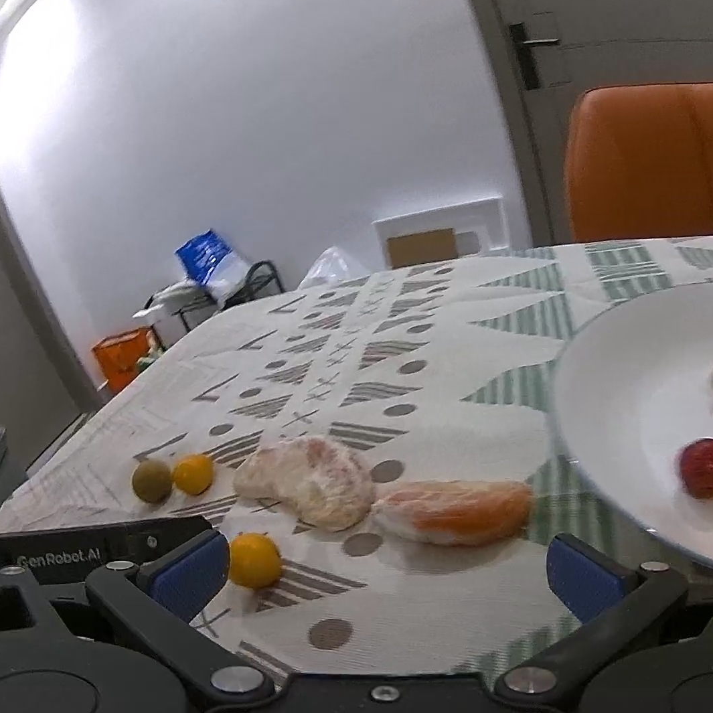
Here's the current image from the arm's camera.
Input: Would tapping the white plate seen at (632, 380) from the right move it closer to the middle of the image?
Output: yes
Input: If this photo were mirrored left-to-right, would the peeled segment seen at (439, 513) appear on the left or right of the small red fruit seen at (707, 461)?
Output: right
Input: From the camera's view, the peeled segment is on which side of the small red fruit seen at (707, 461): left or right?
Output: left
Input: If a depth cutoff kept only the closer of the small red fruit seen at (707, 461) and the greenish-brown fruit seen at (153, 483), would the small red fruit seen at (707, 461) be cut out?
Output: no
